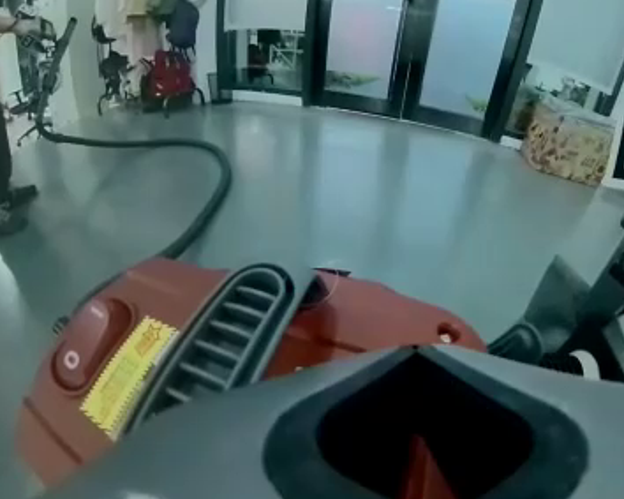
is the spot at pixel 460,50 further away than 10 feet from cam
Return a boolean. False
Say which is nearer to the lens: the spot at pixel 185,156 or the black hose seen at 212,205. The black hose seen at 212,205.
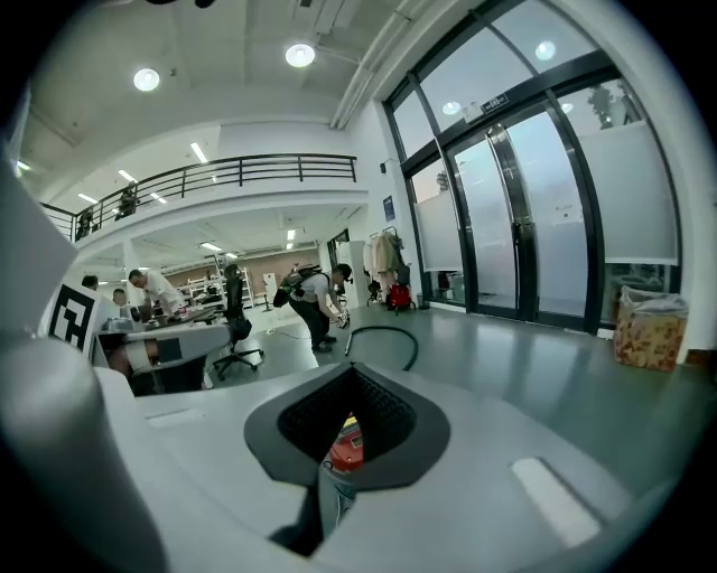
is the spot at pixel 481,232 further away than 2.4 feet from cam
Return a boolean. True
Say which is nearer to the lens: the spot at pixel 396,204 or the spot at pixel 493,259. The spot at pixel 493,259.
